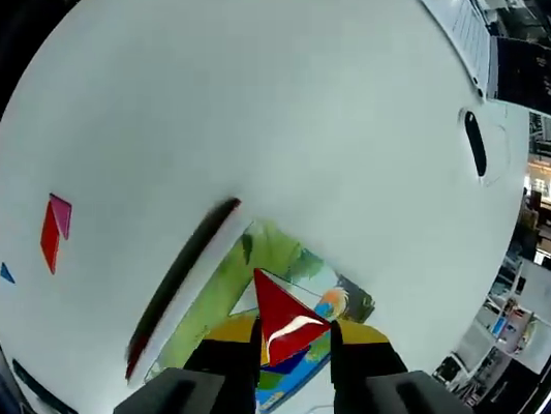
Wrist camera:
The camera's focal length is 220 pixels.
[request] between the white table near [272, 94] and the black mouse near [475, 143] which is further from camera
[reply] black mouse
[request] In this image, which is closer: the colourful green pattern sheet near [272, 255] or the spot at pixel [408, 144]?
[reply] colourful green pattern sheet near [272, 255]
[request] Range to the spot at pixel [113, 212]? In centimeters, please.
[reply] 12.5
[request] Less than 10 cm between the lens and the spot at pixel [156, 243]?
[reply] No.
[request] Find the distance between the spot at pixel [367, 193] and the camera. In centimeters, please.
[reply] 18.3
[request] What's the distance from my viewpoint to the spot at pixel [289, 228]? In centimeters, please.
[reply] 16.8
